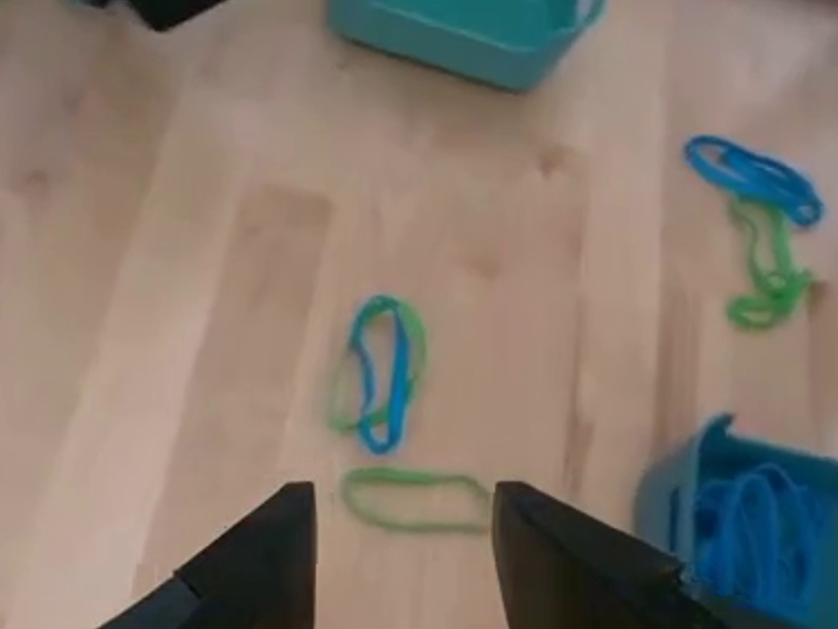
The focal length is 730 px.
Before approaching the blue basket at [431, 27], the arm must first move 38 millimeters right and 112 millimeters up.
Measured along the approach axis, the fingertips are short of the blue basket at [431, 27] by 343 millimeters.
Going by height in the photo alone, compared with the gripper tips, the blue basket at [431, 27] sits higher.
